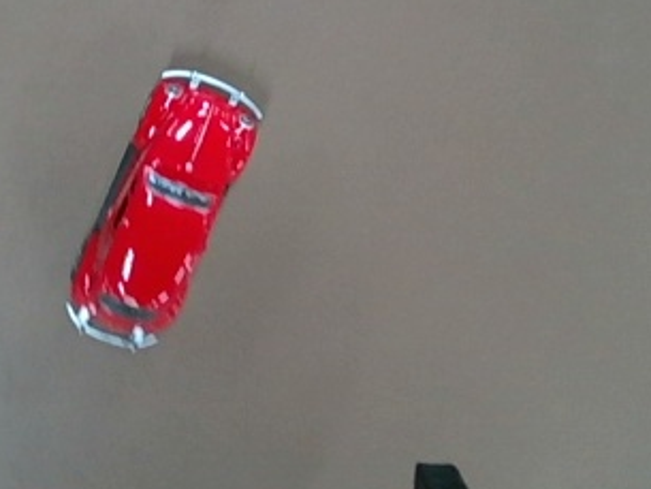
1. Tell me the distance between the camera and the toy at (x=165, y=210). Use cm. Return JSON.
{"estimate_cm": 31.4}
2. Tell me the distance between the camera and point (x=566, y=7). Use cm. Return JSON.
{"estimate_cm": 35.5}
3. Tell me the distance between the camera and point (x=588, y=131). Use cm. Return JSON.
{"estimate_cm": 37.7}
